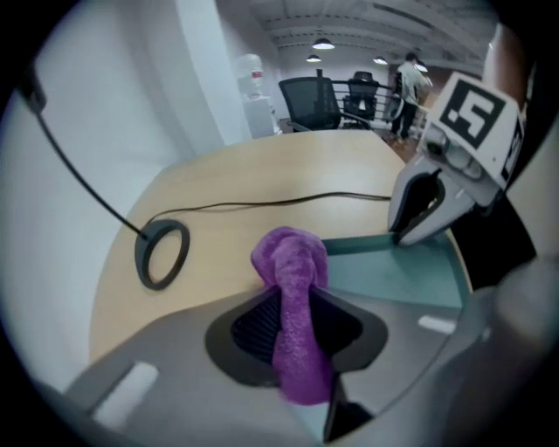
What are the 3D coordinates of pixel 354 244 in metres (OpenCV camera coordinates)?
(0.087, 0.028, 0.151)

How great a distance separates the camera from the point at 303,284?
105 mm

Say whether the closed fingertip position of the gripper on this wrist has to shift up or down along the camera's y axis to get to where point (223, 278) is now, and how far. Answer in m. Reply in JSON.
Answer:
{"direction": "down", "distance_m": 0.026}

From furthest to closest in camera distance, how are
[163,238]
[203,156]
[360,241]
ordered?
[203,156] → [163,238] → [360,241]

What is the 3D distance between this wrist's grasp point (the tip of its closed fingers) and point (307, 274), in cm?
1.4

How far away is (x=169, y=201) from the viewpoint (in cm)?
30.4

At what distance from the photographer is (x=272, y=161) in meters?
0.312

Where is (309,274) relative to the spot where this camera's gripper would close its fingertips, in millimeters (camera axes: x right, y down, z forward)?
(15, -6, 1)

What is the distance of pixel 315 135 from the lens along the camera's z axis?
0.370 m

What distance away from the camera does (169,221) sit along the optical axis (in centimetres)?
23.2

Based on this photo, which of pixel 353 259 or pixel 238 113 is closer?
pixel 353 259

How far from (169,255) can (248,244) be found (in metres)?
0.165

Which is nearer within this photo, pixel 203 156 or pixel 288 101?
pixel 203 156

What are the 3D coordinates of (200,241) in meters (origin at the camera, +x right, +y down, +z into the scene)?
(-0.145, 0.035, 0.206)

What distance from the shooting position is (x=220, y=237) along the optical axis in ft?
0.667

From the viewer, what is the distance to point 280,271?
0.113 m

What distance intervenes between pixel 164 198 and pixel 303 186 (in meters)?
0.409

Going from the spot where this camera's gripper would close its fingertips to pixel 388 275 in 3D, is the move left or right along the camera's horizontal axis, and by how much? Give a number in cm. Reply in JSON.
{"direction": "right", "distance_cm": 11.6}

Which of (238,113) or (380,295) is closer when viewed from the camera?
(380,295)

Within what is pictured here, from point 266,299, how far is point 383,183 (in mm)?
269

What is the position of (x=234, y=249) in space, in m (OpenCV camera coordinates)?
(-0.073, 0.042, 0.187)

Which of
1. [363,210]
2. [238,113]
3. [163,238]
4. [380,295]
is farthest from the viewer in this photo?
[238,113]

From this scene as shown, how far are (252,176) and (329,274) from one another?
0.249 meters

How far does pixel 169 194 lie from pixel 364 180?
0.515 meters

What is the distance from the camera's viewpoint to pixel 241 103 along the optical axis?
88.7 centimetres

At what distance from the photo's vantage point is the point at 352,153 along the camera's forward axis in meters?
0.284

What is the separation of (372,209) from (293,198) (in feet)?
0.433
